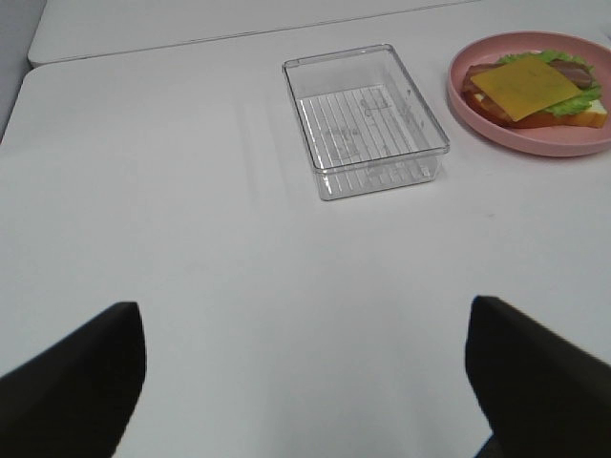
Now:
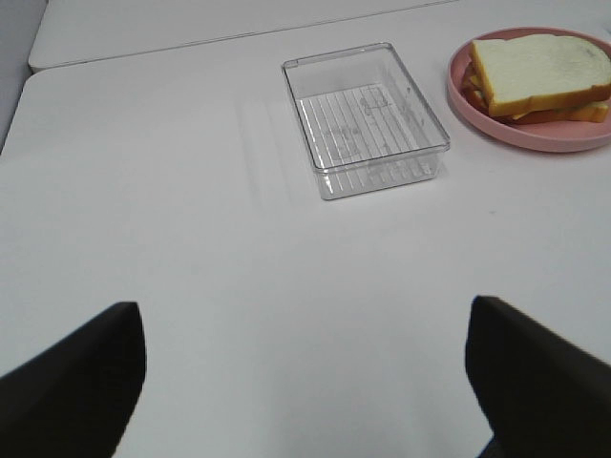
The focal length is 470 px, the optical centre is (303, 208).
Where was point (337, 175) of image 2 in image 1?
[336, 175]
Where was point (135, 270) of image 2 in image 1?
[132, 268]
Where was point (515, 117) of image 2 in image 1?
[514, 120]
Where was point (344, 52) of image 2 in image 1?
[345, 52]
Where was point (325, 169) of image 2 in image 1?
[324, 169]
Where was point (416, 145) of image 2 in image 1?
[416, 147]
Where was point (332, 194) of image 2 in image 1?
[331, 194]
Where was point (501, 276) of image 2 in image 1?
[498, 279]
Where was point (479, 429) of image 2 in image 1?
[478, 429]
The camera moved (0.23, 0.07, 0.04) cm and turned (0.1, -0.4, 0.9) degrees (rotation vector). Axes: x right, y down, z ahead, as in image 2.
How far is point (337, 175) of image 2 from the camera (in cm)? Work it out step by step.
Match in image 1: (336, 175)
Lens distortion: small
Without the rotation = (336, 175) rotated by (-0.1, 0.4, -0.9) degrees = (339, 175)
Parallax in x = 339 − 337 = 2 px, too small to triangulate
Depth ≈ 45.2 cm
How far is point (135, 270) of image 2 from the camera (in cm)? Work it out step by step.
Match in image 1: (132, 268)
Lens distortion: small
Without the rotation = (132, 268) rotated by (-0.1, 0.4, -0.9) degrees = (137, 271)
Parallax in x = 137 − 135 = 2 px, too small to triangulate
Depth ≈ 43.3 cm
